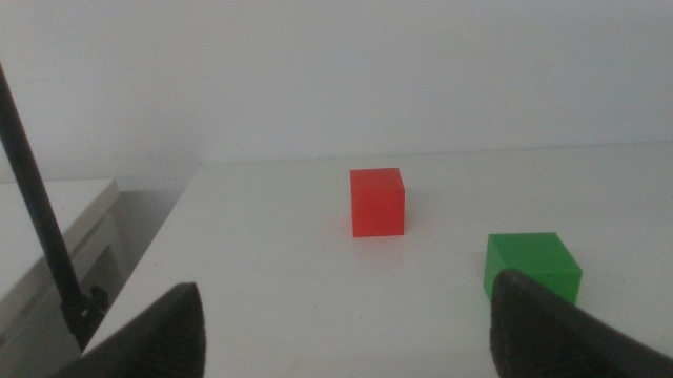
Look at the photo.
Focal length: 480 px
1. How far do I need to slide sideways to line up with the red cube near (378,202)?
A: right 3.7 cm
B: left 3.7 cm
A
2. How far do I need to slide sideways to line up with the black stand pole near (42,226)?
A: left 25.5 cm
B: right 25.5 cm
A
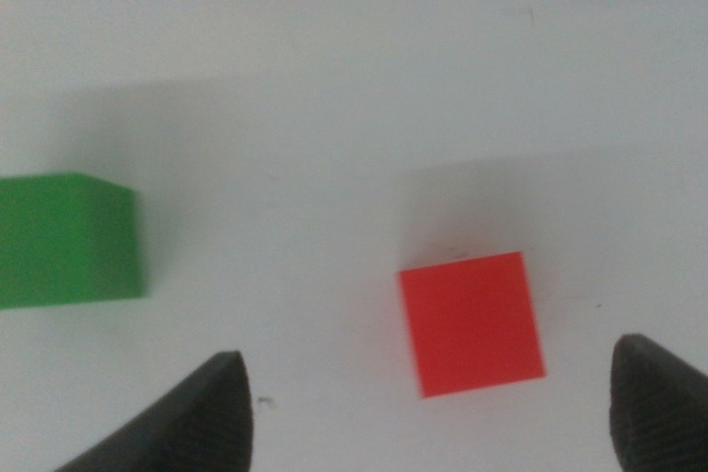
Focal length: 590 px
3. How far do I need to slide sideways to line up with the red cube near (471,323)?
Right 1.6 cm
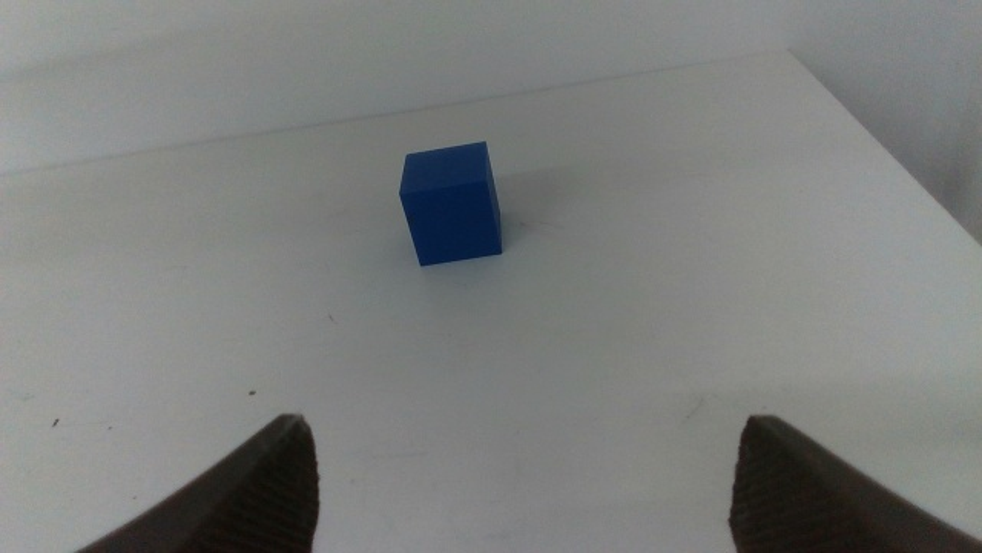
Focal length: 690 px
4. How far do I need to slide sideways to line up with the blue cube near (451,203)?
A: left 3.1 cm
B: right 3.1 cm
A
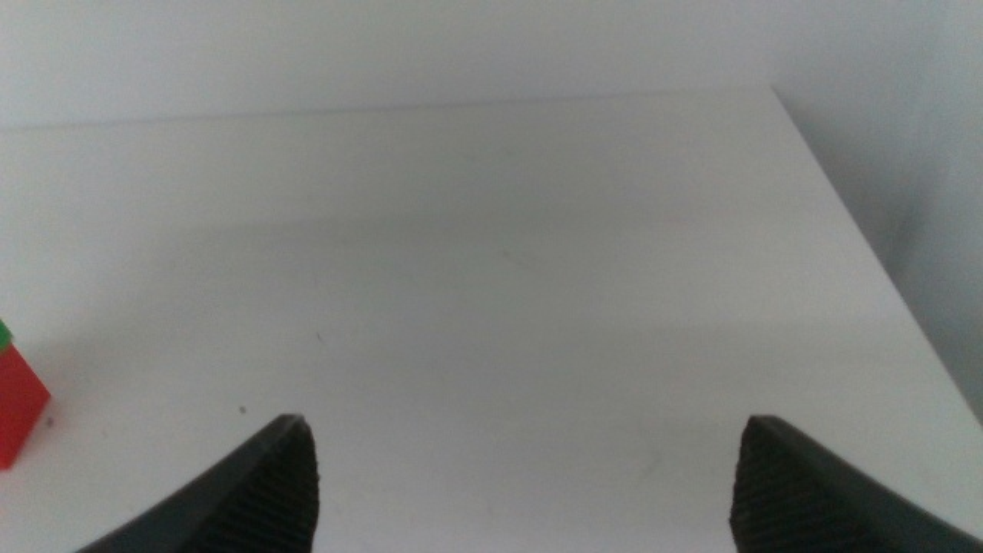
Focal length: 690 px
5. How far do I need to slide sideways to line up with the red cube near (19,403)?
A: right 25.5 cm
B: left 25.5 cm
B
